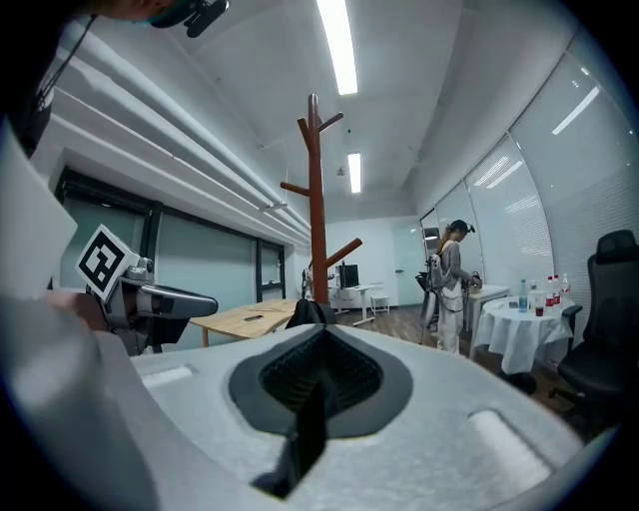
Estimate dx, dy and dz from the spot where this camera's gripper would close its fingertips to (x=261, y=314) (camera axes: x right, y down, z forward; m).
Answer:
(-0.599, 0.577, 1.281)

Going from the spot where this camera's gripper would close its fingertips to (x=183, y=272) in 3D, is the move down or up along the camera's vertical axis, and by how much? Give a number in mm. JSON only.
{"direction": "down", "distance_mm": 183}

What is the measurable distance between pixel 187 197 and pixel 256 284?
1848 mm

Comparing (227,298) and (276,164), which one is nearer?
(227,298)

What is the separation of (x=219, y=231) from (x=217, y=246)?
0.219 metres

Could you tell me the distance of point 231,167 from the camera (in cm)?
109.0

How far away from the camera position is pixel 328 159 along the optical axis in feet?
9.750

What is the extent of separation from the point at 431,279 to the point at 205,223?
2842mm

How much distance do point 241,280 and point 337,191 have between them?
354.0 cm

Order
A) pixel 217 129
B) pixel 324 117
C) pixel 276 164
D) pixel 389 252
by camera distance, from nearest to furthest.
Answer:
pixel 217 129 < pixel 324 117 < pixel 276 164 < pixel 389 252

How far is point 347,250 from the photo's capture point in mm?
313

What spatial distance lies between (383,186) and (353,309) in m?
3.743

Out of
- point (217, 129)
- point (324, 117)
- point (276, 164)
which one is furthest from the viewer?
point (276, 164)

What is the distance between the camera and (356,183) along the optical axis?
2.922 meters

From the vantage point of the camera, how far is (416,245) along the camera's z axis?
3871 mm

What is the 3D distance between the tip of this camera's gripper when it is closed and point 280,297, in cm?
358.2

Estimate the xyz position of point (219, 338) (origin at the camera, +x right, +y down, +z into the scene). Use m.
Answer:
(-1.344, 1.140, 1.595)

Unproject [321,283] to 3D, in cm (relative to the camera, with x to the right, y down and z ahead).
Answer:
(0.1, 6.8, 31.7)

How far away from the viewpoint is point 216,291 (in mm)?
1772

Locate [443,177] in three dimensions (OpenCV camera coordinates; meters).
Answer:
(2.484, -1.528, 2.383)

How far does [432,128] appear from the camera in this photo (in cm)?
202.8

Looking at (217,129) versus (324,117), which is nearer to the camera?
(217,129)

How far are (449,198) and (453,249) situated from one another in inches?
71.15

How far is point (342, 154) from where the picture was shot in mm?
2845

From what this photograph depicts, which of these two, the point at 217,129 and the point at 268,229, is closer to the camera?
the point at 217,129

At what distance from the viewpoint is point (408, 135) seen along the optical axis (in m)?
2.264

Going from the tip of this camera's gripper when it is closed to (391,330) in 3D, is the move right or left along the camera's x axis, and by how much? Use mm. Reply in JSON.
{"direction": "right", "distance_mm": 1330}
